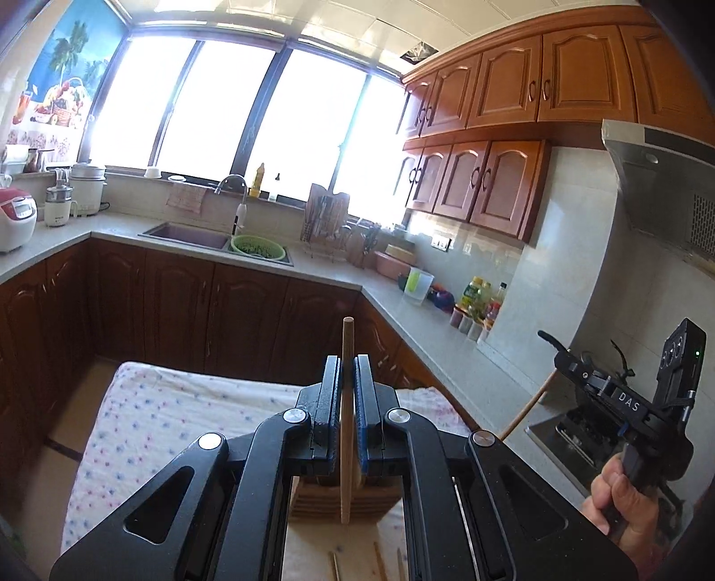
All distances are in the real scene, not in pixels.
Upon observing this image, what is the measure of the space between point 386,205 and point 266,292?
1.191m

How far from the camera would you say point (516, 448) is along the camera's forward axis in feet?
1.497

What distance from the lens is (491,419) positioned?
0.554 metres

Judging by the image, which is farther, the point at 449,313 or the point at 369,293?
the point at 449,313

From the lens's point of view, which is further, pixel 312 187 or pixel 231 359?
pixel 312 187

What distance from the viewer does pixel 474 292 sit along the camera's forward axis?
1.261m

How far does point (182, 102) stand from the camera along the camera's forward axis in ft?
4.348

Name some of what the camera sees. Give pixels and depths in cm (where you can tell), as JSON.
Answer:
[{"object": "pan", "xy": [577, 434]}, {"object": "wooden utensil holder", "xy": [344, 501]}, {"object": "sink", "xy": [188, 235]}, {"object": "wooden chopstick", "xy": [345, 420]}, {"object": "white dotted cloth", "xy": [148, 411], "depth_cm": 35.6}]

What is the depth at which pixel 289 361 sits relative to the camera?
142.7cm

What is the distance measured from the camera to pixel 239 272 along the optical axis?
118.2 cm

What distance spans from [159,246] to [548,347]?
1566 mm

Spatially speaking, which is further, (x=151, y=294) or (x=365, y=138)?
(x=365, y=138)

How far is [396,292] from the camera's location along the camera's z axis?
1.437 meters

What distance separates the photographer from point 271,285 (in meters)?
1.248

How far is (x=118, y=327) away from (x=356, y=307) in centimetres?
127.8

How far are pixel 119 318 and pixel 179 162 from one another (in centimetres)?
111.9

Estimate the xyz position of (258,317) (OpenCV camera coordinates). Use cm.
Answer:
(-41.1, 11.8, 128.9)

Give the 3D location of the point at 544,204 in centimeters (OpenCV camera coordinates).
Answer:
(73.9, -33.0, 78.1)
